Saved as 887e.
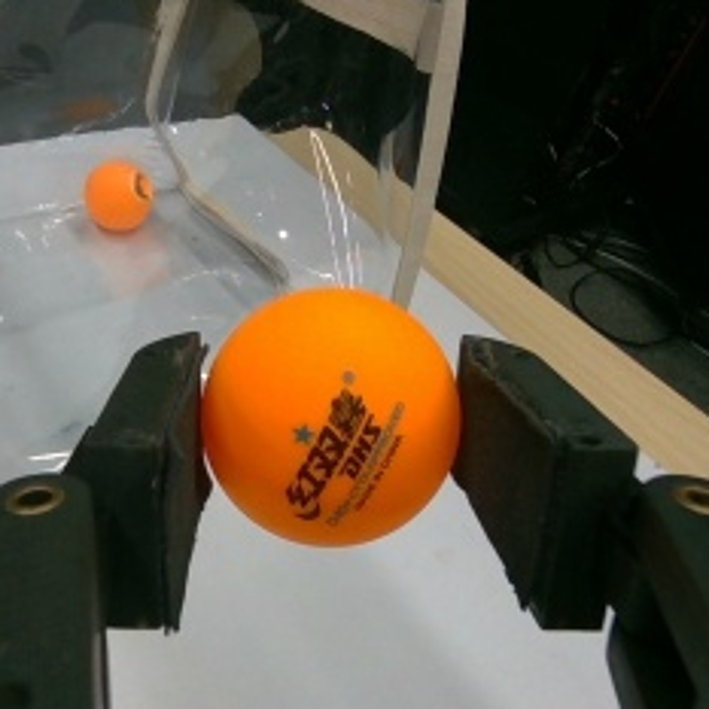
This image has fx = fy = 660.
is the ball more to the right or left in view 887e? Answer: Left
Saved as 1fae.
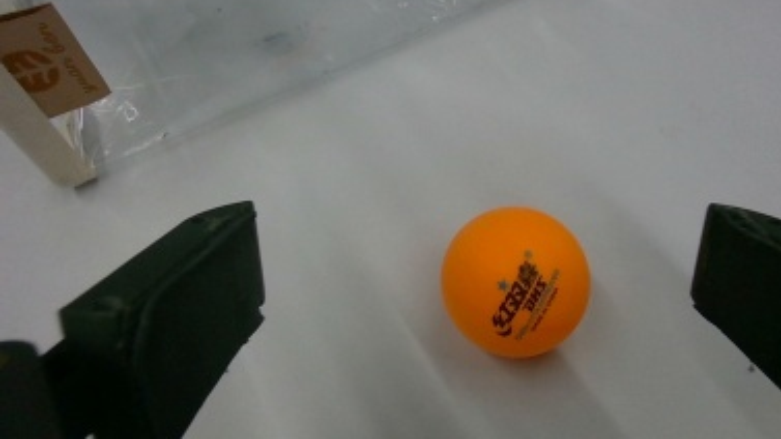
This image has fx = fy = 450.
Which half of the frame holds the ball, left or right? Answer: Right
